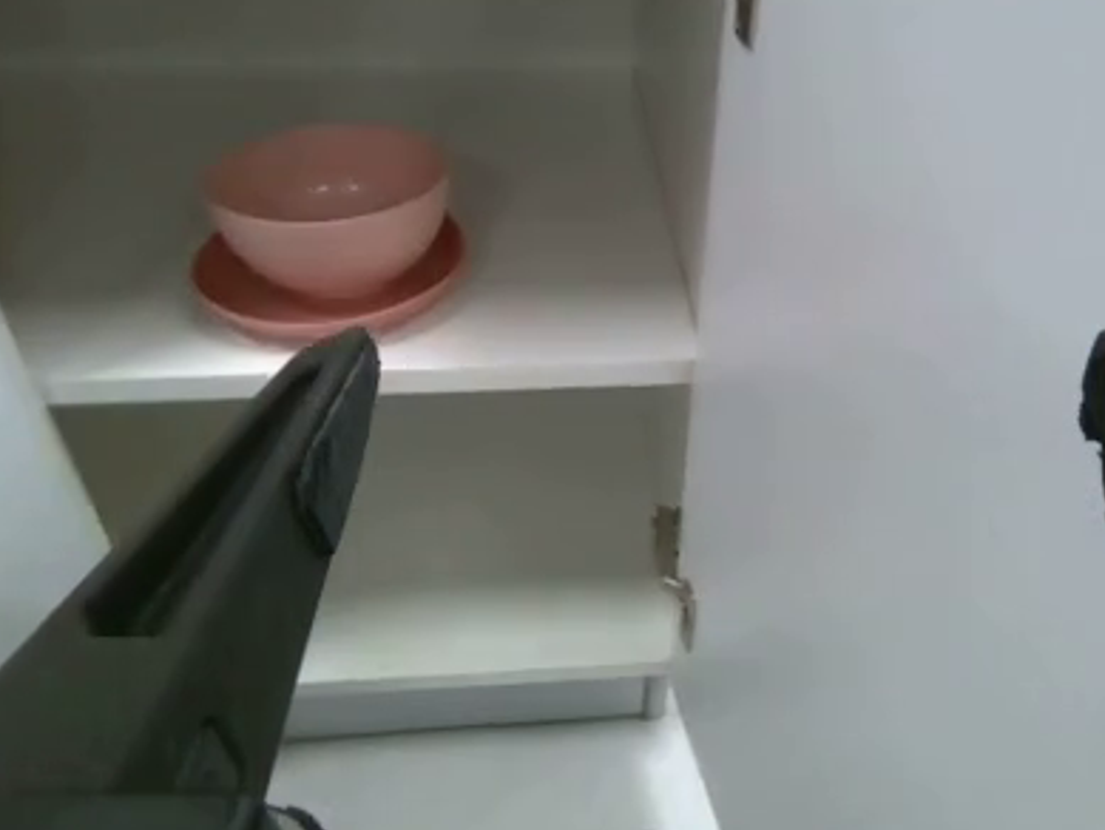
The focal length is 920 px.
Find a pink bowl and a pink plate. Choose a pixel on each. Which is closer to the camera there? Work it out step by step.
Pink bowl: pixel (325, 197), depth ≈ 59.0 cm
Pink plate: pixel (262, 308), depth ≈ 52.4 cm
Comparison: 52.4 < 59.0
Answer: pink plate
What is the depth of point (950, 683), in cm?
28.3
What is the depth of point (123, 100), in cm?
73.8
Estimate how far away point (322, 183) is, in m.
0.589
